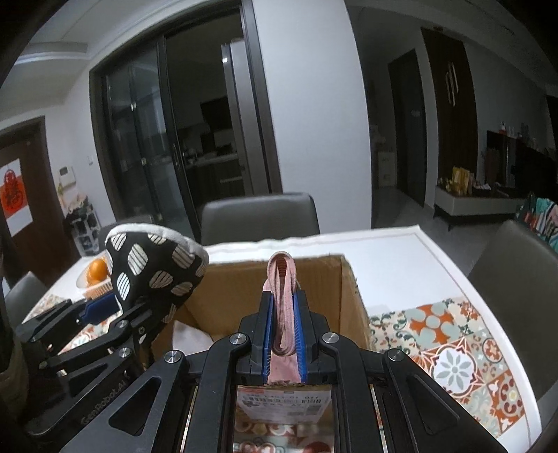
- which one closer to camera, the surface at x=365, y=330 or the folded pink cloth at x=281, y=300?
- the folded pink cloth at x=281, y=300
- Depth-wise, which is further back, the surface at x=429, y=194 or the surface at x=342, y=163?
- the surface at x=429, y=194
- Is the surface at x=300, y=170 less than 0.98 meters out from the lens? Reply YES or NO.
- NO
- How much larger is the depth of the surface at x=225, y=238 than that of the surface at x=187, y=376 (m)?
- 0.586 meters
- Let me check the distance from the surface at x=300, y=170 to the folded pink cloth at x=281, y=300. Use m.
- 1.260 meters
- distance camera the surface at x=395, y=395
Use m.
- 0.047 meters
- What's the straight distance from the surface at x=187, y=376 over to the surface at x=342, y=163 (m)?
- 1.348 meters
- Distance, the surface at x=429, y=194 to the surface at x=365, y=330 (m)?
- 2.699 meters
